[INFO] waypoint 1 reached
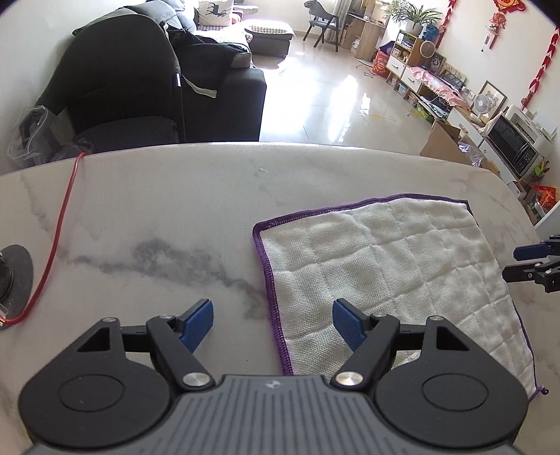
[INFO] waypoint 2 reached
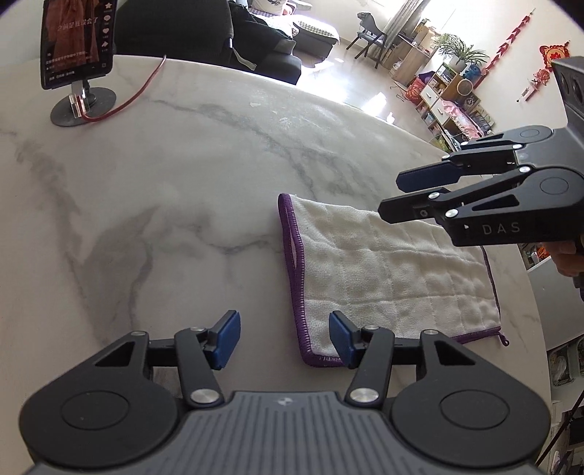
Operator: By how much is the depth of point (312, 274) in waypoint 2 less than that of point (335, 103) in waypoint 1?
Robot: 1.816 m
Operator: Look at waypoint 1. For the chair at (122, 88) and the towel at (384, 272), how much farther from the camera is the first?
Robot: 0.438 m
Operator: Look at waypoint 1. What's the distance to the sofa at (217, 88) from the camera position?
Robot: 0.806 m
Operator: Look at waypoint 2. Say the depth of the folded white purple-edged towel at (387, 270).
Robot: 0.237 m
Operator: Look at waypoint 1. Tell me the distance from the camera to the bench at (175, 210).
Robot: 0.209 m
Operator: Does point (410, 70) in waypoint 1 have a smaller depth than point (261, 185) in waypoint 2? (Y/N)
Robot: N
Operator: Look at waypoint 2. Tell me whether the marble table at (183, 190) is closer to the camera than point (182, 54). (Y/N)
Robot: Y
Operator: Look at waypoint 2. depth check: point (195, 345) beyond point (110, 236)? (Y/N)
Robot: N
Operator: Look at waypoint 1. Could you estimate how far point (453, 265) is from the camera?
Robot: 0.224 m
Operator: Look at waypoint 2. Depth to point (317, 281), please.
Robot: 0.200 m
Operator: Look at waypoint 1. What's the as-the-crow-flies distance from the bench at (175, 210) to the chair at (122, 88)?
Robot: 0.767 m
